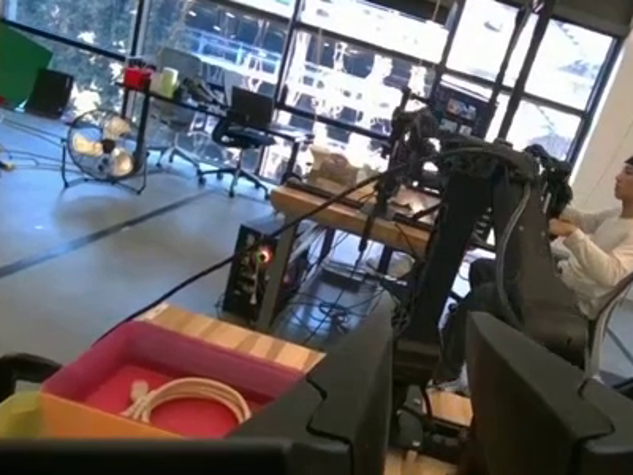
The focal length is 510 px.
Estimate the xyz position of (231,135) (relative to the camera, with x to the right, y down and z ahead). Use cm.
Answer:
(-69.9, -86.3, 449.7)

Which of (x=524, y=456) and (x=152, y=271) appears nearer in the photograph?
(x=524, y=456)

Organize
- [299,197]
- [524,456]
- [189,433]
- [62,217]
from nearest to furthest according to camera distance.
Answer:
[524,456], [189,433], [299,197], [62,217]

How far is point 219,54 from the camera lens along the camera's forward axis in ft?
15.427

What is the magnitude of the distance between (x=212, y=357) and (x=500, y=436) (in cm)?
67.3

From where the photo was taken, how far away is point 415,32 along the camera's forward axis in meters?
4.313

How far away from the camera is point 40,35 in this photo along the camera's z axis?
16.479 ft

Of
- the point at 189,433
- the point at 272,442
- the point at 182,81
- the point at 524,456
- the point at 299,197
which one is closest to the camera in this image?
the point at 272,442

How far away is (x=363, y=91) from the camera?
14.601 feet

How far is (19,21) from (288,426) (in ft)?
19.456

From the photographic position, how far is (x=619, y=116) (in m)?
3.951

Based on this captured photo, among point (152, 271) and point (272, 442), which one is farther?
point (152, 271)

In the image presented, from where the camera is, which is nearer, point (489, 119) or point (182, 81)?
point (489, 119)

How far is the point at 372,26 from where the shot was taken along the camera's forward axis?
4401mm

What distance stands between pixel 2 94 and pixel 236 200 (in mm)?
2109

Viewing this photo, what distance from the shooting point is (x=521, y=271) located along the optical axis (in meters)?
0.418

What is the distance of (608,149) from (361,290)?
2559 mm

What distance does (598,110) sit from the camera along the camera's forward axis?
13.269ft

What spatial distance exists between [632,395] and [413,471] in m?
0.298

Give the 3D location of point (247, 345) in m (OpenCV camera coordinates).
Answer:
(-0.110, 0.177, 0.855)

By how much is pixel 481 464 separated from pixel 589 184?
168.68 inches

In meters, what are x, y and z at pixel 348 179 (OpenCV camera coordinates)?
(0.153, -0.261, 2.335)

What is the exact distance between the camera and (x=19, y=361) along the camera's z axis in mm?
620
